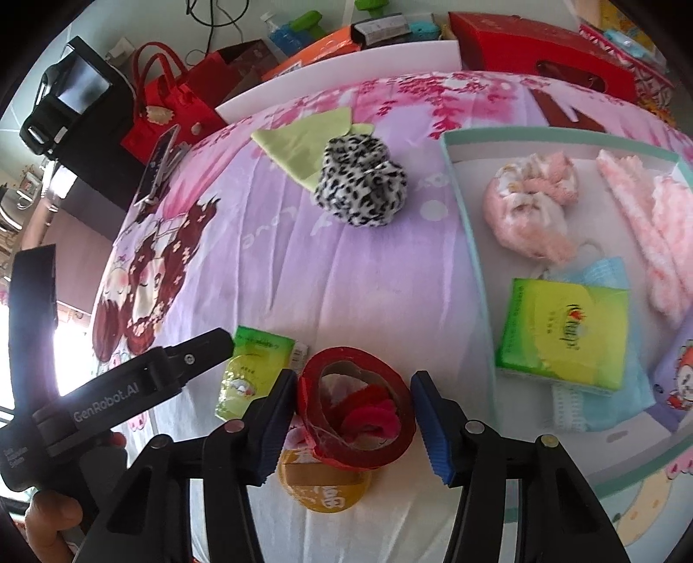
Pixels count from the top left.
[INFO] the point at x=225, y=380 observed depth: 0.152 m
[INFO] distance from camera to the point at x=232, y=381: 0.148 m
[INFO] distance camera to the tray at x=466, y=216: 0.125 m
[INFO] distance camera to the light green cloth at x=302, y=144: 0.237 m
